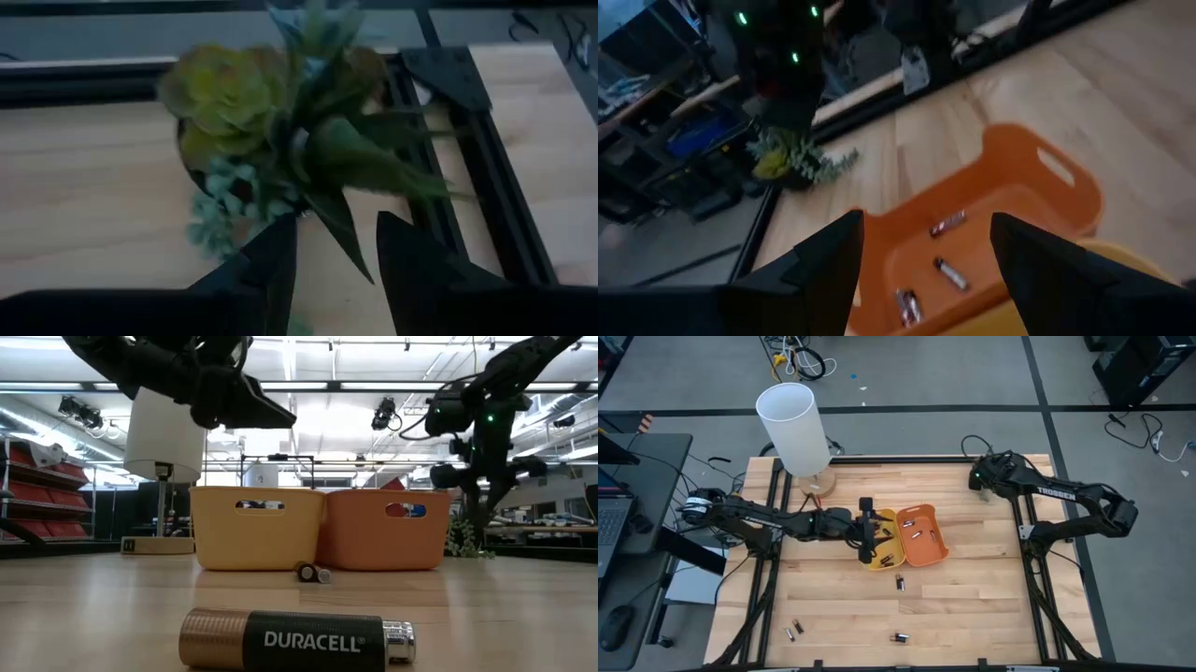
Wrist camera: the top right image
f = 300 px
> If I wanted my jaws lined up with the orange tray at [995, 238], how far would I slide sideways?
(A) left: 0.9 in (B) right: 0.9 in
(B) right: 0.9 in
